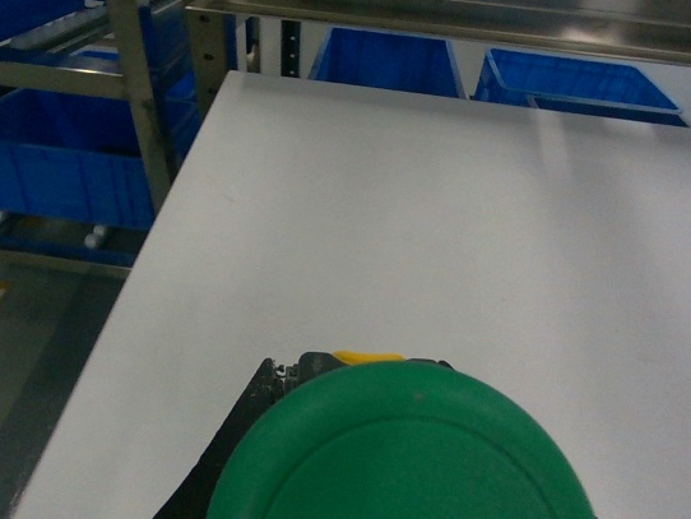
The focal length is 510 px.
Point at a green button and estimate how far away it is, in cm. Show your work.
Pixel: (399, 468)
Edges: (228, 458), (566, 458)
Size in the image = 566 - 228 = 338 px
Real size: about 4.6 cm
Distance from the camera = focal length * real size / size in the image = 510 * 4.6 / 338 = 6.9 cm
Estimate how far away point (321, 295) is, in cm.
36.3
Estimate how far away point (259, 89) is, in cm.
53.3
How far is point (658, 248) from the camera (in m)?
0.414
